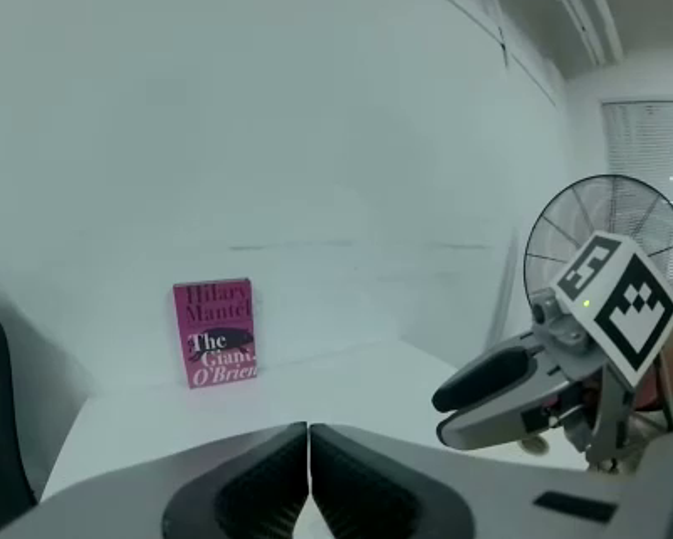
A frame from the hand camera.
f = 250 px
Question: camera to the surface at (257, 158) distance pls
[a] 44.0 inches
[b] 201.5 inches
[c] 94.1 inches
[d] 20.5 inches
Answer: d

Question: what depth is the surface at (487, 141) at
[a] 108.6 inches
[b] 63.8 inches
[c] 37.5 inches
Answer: c

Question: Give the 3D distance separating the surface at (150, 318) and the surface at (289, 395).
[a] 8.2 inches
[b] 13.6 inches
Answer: b

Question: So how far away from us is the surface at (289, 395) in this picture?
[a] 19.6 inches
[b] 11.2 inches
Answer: a

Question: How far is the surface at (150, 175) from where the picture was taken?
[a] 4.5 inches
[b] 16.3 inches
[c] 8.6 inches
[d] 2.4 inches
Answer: b

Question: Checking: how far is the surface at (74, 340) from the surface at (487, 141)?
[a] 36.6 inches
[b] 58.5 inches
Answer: b

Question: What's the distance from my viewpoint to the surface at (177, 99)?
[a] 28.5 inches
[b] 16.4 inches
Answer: b

